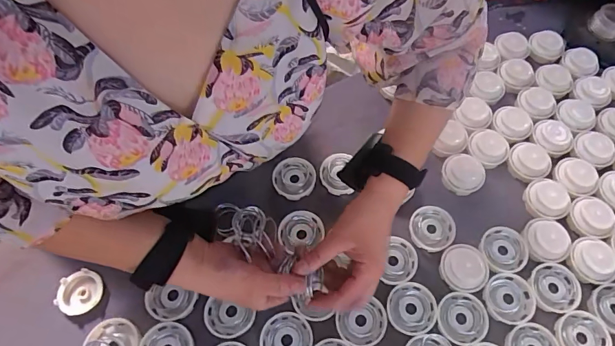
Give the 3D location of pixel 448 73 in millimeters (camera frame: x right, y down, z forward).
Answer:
(138, -98, 384)

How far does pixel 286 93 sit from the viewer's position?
0.33 m

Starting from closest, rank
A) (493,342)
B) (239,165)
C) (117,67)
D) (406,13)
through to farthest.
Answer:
(117,67) < (406,13) < (239,165) < (493,342)

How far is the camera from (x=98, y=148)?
26.9 centimetres

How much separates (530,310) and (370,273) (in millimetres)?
259

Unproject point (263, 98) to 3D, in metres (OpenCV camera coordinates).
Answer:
(-0.034, -0.058, 0.316)

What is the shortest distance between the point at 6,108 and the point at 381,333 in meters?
0.43

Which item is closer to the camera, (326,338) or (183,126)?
(183,126)

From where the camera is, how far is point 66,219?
1.159 ft

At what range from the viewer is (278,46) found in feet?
0.95

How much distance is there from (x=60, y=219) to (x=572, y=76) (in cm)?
72.5

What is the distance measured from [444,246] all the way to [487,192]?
108mm

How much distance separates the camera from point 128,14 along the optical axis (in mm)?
231

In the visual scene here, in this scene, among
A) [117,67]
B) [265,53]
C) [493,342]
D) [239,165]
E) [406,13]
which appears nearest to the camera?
[117,67]

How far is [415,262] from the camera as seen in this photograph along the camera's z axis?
52.9cm

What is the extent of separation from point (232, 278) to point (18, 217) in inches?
6.87

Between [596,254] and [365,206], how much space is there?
0.34m

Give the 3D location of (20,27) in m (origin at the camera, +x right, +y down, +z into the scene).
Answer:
(-0.142, -0.072, 0.210)

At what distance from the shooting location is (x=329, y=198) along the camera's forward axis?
0.59m

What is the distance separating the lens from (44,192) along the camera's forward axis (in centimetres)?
30.2

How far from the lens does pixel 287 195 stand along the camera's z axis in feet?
1.93

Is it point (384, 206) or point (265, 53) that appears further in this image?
point (384, 206)

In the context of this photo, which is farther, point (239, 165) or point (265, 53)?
point (239, 165)
